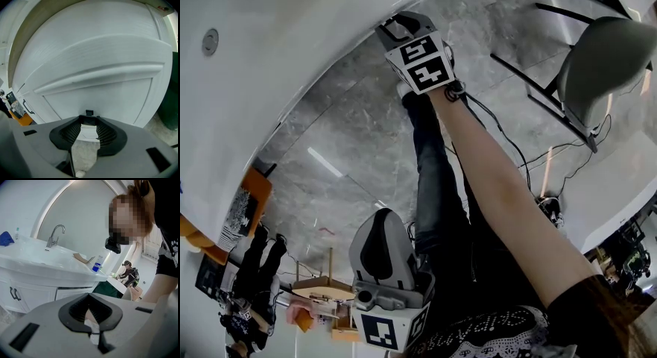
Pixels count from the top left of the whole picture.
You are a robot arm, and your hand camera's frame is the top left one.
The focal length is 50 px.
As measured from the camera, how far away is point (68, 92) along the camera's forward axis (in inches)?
4.08

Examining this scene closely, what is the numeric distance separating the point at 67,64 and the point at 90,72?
0.040 metres

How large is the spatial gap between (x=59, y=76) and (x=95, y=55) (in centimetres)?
7.4

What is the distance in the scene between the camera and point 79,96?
103mm

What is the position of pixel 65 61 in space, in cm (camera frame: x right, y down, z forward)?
(-3.9, -4.5, 7.6)

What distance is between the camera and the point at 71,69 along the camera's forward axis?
81 mm

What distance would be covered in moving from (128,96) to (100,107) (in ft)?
0.204

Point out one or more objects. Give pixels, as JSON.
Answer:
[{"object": "small black handle", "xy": [89, 112]}]

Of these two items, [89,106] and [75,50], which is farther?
[89,106]

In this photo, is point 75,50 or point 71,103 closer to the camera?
point 75,50

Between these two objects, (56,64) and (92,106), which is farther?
(92,106)

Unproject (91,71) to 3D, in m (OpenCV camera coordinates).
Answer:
(0.003, -0.027, 0.077)

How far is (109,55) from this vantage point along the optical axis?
0.062 m

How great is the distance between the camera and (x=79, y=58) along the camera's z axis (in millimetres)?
71

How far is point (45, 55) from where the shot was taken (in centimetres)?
7.2

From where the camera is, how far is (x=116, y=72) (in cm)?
7.0

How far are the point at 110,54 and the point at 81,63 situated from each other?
4.3 cm

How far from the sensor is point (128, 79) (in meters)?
0.072
